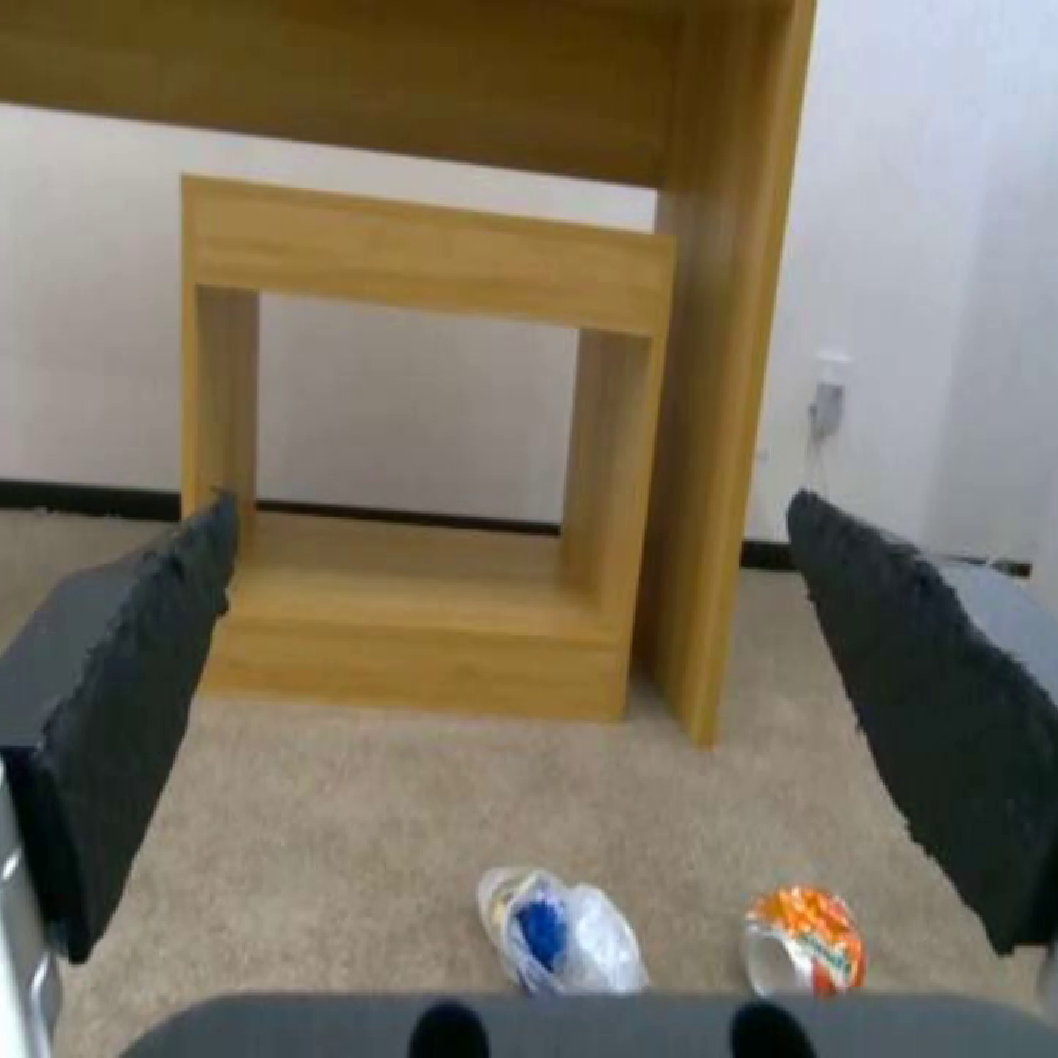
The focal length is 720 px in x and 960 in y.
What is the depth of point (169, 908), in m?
0.599
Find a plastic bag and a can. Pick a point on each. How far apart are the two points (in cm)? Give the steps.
Plastic bag: pixel (562, 938), depth ≈ 52.5 cm
Can: pixel (803, 945), depth ≈ 55.6 cm
Difference in the image plane ≈ 19.5 cm
Depth difference = 55.6 - 52.5 = 3.1 cm
Distance = sqrt(difference in the image plane^2 + depth difference^2) = sqrt(19.5^2 + 3.1^2) = 19.7 cm
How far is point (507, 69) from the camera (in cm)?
109.3
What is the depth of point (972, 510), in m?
1.551
